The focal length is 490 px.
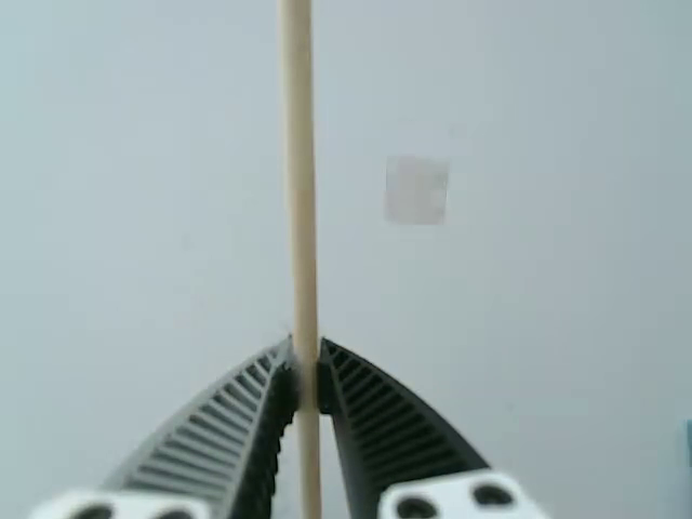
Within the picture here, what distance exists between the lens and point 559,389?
1.403 feet

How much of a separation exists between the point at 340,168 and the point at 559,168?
0.17m

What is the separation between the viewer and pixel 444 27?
35.8cm

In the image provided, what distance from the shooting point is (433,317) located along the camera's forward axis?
403 millimetres

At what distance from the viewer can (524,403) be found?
16.88 inches

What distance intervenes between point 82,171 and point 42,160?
0.03m

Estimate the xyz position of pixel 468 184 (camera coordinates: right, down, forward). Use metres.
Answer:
(0.103, -0.057, 0.385)

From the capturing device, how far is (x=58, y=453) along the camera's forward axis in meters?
0.40

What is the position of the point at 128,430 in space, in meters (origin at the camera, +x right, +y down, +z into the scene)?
(-0.171, 0.142, 0.404)

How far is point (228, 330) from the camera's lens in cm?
38.6

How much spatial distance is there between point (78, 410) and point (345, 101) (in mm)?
323

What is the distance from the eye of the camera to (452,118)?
1.235 feet

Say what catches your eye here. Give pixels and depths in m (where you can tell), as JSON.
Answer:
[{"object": "pale wall", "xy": [518, 324], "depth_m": 0.412}, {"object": "wooden chopstick", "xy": [301, 216]}]

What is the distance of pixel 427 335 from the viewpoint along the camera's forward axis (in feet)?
1.33

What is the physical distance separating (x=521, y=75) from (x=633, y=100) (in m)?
0.09
